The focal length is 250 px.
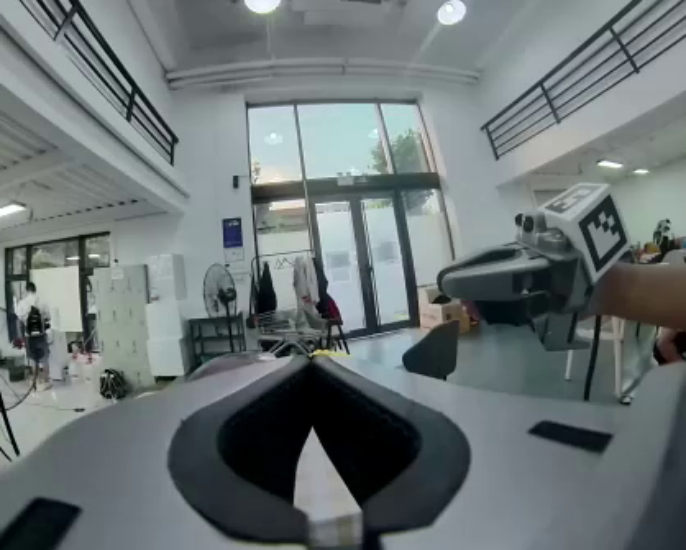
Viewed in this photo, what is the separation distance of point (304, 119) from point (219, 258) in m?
2.948

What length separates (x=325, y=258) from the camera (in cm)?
399.9

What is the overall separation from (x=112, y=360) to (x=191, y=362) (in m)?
1.232

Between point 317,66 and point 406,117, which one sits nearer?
point 317,66

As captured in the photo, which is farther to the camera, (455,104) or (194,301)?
(455,104)

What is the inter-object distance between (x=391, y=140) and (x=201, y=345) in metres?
4.808

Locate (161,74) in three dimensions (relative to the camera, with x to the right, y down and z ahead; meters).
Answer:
(-2.889, -3.208, 2.548)

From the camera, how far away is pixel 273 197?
12.288 ft

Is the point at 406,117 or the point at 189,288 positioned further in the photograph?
the point at 406,117

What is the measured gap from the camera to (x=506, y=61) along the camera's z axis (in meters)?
3.260

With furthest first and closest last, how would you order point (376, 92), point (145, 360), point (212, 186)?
1. point (376, 92)
2. point (212, 186)
3. point (145, 360)

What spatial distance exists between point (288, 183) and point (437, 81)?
3.923 meters

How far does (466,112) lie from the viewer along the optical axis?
4.326m

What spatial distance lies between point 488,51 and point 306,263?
551.2 cm

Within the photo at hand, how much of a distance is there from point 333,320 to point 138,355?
2.756 meters

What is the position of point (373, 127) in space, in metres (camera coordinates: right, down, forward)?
(0.651, -2.795, 4.231)

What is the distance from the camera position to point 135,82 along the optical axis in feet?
5.855

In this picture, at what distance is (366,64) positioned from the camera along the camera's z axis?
350.0 centimetres

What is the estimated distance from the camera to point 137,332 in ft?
8.993

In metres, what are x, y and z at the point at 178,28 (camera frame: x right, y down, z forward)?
(-2.695, -4.134, 2.353)

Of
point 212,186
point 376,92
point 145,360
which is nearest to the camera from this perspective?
point 145,360

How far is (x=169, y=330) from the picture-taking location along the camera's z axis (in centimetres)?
282.2

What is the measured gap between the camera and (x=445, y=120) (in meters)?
4.240
